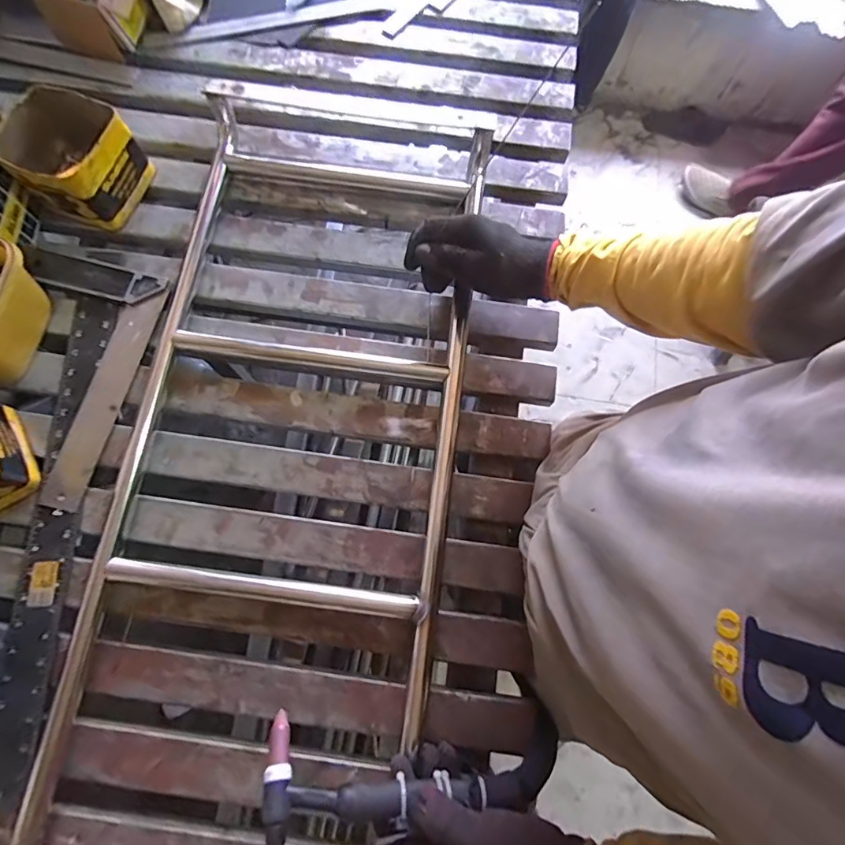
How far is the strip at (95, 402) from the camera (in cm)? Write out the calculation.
Edges: (145, 299), (54, 509)
Actual size ≈ 27.2 cm
Size in pixels = √((145 - 54)² + (509 - 299)²) = 229 px
Focal length ≈ 470 px
Distance from the camera = focal length · actual size / size in pixels = 470 · 27.2 / 229 = 55.8 cm
